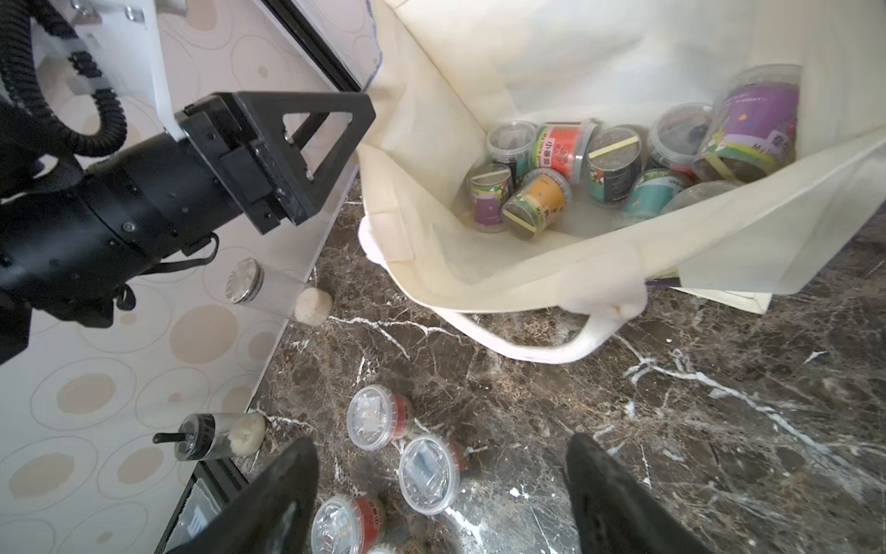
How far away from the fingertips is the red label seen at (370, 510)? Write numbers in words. thirty-seven centimetres
